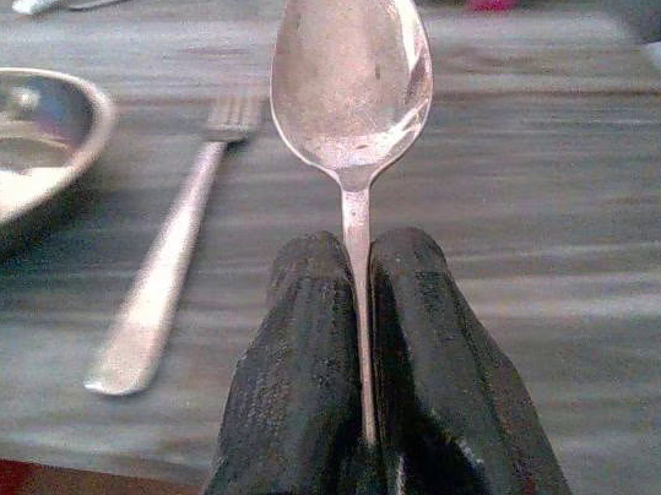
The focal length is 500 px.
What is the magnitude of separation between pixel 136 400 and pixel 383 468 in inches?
3.56

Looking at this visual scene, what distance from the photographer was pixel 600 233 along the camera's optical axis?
0.625 ft

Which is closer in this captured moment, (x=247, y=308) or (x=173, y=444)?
(x=173, y=444)

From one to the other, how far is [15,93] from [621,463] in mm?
268

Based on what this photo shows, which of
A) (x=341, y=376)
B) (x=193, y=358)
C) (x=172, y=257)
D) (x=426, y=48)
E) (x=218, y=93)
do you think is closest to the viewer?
(x=341, y=376)

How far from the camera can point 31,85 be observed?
220mm

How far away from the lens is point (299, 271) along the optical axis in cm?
8.0

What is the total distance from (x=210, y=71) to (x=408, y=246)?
0.25m

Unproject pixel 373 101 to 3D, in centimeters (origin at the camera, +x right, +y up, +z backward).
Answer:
(1.0, 3.6, -12.0)

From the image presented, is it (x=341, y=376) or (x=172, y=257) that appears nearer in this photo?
(x=341, y=376)

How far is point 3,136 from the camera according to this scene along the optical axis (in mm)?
213

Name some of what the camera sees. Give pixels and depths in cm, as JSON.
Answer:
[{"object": "spoon", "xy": [351, 60], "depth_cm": 12.0}]

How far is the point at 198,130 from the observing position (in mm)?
241

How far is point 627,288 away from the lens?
0.17 metres

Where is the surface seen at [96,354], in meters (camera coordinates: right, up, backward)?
(-0.071, -0.032, -0.147)

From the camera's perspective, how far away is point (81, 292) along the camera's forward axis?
0.16 meters

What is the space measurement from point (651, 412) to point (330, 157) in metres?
0.11

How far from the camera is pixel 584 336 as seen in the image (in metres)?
0.15
